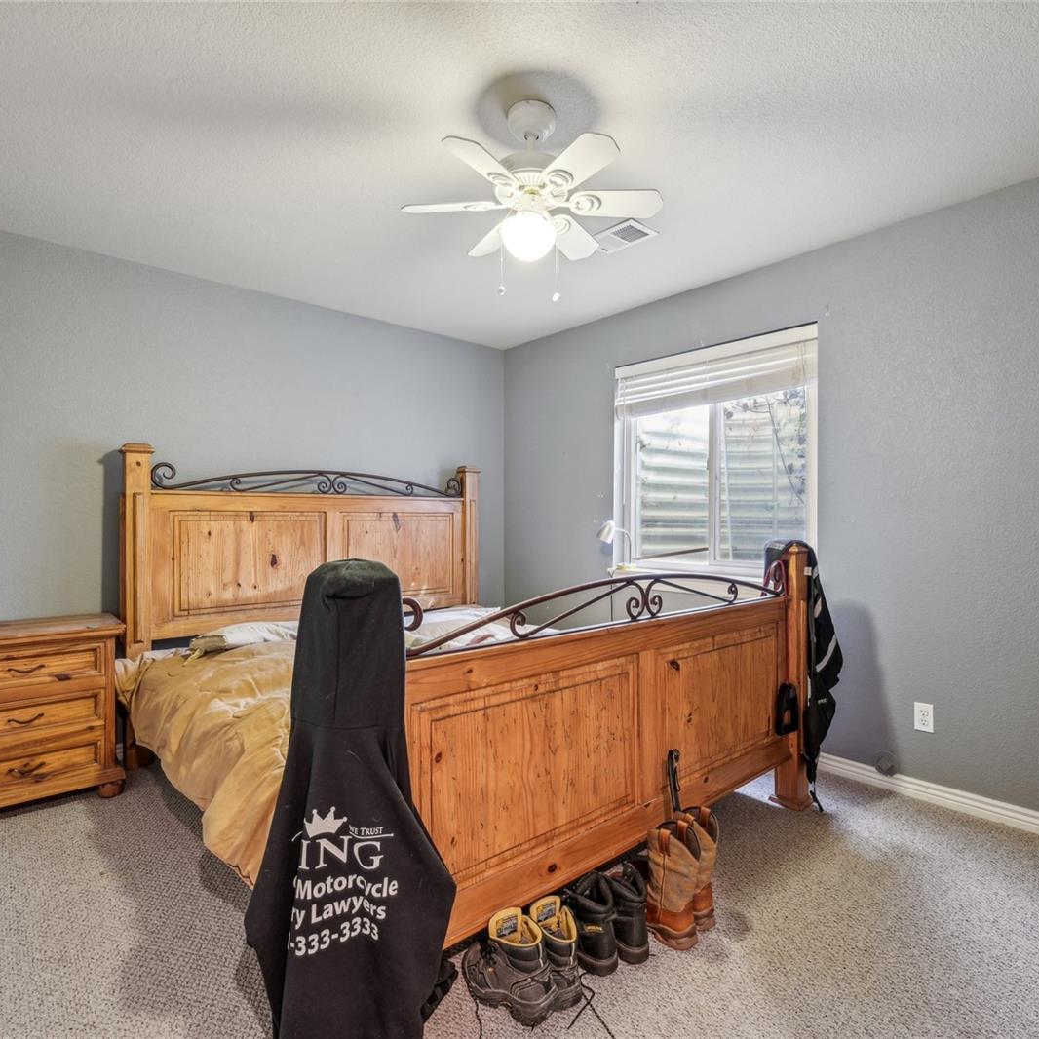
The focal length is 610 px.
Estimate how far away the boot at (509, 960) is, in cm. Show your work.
Edge pixels: (519, 908), (519, 1023)
Real span: about 29.4 cm
Span in the image = 1023 - 908 = 115 px
Depth = focal length * real span / span in the image = 610 * 29.4 / 115 = 155.9 cm
